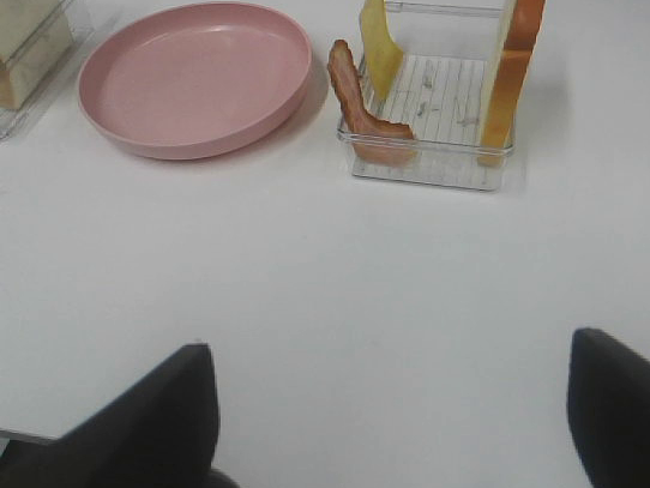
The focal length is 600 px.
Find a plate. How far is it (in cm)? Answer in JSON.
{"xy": [193, 82], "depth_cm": 55.7}
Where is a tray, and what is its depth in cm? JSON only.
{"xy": [446, 40], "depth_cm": 57.1}
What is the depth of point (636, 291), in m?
0.41
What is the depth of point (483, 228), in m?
0.45
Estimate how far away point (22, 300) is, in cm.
41.8
